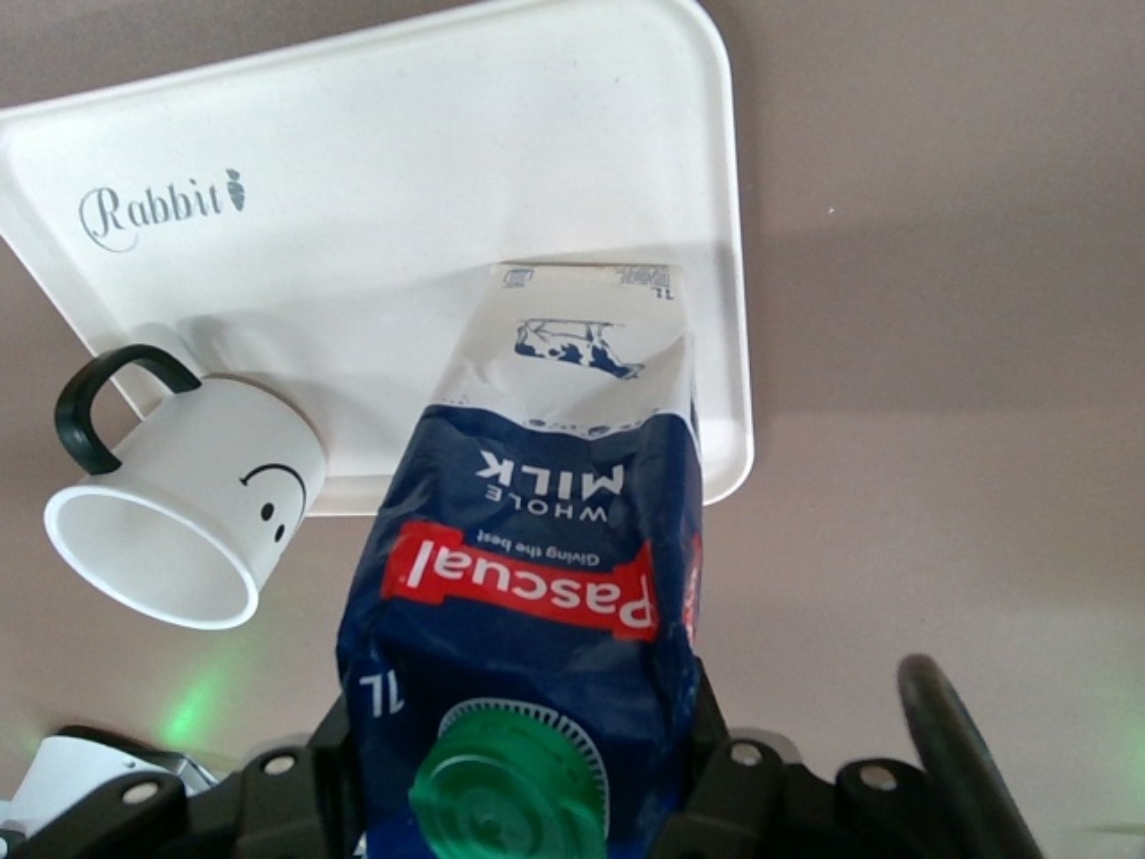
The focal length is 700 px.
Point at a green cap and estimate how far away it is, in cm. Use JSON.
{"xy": [507, 788], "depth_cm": 10.9}
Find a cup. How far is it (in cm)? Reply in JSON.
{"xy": [240, 496], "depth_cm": 29.9}
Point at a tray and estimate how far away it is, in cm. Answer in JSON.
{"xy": [292, 219], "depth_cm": 27.9}
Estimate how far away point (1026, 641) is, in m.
0.374
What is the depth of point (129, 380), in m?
0.340
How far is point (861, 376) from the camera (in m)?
0.285
